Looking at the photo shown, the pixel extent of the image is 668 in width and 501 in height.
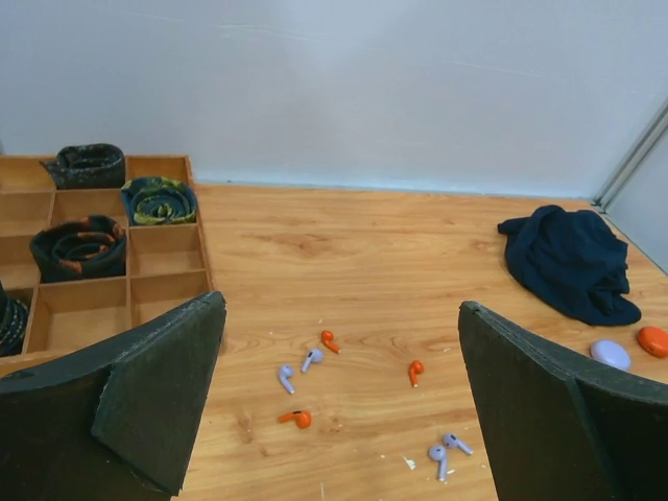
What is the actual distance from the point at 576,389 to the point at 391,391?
408mm

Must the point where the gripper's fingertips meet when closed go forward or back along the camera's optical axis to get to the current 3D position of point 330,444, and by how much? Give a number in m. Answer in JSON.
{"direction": "forward", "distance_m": 0.252}

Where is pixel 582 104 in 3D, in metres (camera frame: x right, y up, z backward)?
(0.468, 0.289, -0.779)

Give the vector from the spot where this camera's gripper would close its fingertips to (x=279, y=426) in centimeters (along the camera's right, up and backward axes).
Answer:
(-6.0, -15.3, -25.6)

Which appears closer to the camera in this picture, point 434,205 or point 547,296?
point 547,296

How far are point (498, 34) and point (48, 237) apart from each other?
0.687m

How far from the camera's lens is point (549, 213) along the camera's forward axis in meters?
0.637

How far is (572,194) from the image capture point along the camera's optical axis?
3.131 feet

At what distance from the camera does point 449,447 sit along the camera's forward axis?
0.420 meters

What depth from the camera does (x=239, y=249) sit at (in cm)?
57.9

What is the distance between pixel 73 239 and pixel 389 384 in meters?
0.389

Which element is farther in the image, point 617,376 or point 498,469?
point 498,469

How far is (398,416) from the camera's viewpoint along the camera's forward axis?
43.9 cm

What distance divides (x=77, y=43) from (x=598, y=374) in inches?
26.18

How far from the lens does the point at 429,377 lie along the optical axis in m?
0.484

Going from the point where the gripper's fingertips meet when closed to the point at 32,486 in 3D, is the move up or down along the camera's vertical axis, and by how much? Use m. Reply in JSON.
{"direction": "down", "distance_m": 0.018}

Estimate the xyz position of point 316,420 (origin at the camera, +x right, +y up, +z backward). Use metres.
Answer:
(-0.024, -0.170, -0.417)

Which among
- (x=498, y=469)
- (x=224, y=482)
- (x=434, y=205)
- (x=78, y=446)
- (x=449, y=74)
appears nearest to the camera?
(x=78, y=446)

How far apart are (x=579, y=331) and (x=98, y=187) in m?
0.708

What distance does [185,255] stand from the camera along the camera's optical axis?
0.543 metres

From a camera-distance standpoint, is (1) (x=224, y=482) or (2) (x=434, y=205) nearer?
(1) (x=224, y=482)

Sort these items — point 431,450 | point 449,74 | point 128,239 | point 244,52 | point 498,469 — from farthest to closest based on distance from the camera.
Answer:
point 449,74 > point 244,52 > point 128,239 > point 431,450 > point 498,469

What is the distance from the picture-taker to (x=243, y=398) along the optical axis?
419 mm

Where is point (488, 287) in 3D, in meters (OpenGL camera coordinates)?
(0.229, -0.051, -0.627)

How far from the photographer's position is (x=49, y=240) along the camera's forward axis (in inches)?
16.85

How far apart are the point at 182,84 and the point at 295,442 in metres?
0.508

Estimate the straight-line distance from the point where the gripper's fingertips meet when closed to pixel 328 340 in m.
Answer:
0.350
